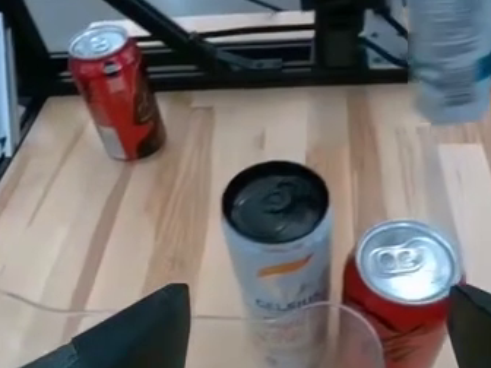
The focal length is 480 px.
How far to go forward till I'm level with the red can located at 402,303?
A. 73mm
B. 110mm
B
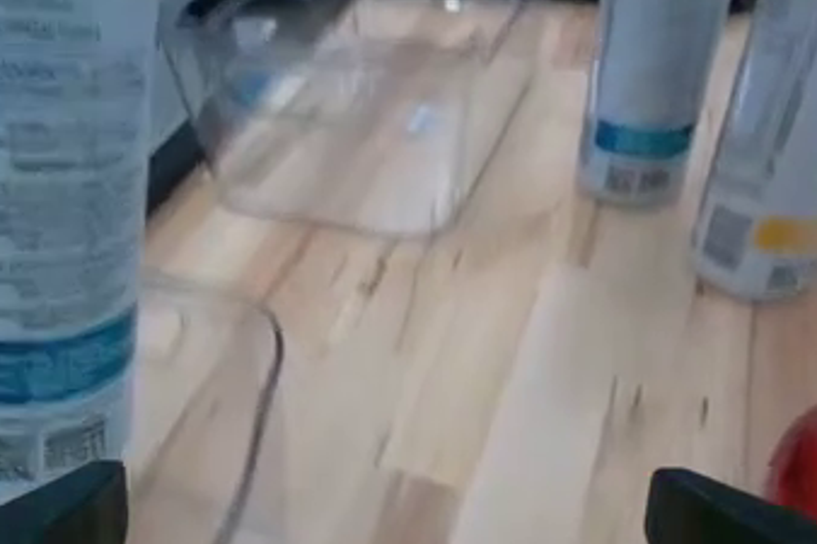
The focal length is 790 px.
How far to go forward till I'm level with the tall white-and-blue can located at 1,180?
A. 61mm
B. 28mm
A
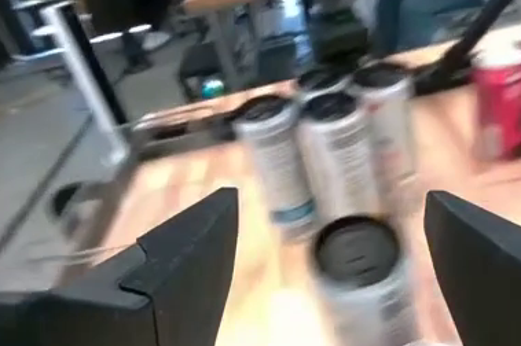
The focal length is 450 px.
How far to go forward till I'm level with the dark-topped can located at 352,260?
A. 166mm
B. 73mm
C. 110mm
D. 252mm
C
